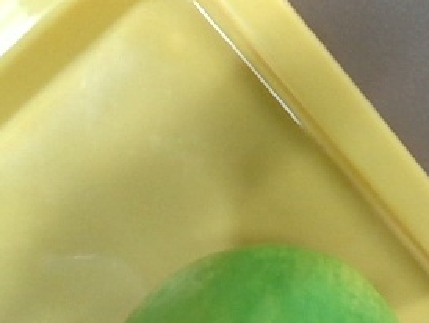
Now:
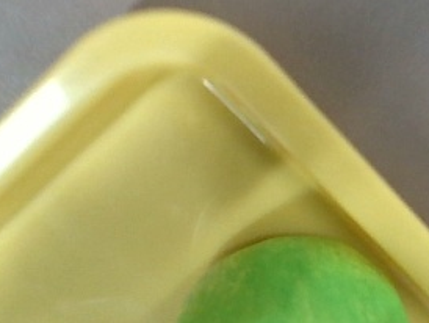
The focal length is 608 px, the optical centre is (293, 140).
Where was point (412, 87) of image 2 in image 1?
[425, 25]
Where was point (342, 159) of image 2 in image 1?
[342, 94]
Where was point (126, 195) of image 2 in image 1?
[105, 128]
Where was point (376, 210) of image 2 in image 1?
[377, 155]
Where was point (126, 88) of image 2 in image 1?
[105, 2]
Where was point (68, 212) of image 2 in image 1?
[41, 144]
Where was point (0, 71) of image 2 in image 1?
out of view
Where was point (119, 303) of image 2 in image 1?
[94, 248]
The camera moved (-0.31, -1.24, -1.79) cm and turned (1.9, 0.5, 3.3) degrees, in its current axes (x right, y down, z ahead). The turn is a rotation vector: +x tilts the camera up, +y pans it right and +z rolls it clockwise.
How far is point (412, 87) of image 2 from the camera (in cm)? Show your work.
Match in image 1: (425, 25)
Lens distortion: small
Corrected for the turn = (425, 25) rotated by (-1.9, -0.5, -3.3) degrees = (412, 39)
Shift in y = 39 - 87 = -48 px
Pixels from centre = 39 - 140 = -101 px
Depth = (focal length · move down - pixels from centre · move ahead) / shift = (608 · (-1.24) - (-101) · (-1.79)) / (-48) = (-753.92 - 180.79) / (-48) = -934.71 / (-48) = 19.5 cm
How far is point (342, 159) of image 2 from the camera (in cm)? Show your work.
Match in image 1: (342, 94)
Lens distortion: small
Corrected for the turn = (342, 94) rotated by (-1.9, -0.5, -3.3) degrees = (334, 112)
Shift in y = 112 - 159 = -47 px
Pixels from centre = 112 - 140 = -28 px
Depth = (focal length · move down - pixels from centre · move ahead) / shift = (608 · (-1.24) - (-28) · (-1.79)) / (-47) = (-753.92 - 50.12) / (-47) = -804.04 / (-47) = 17.1 cm
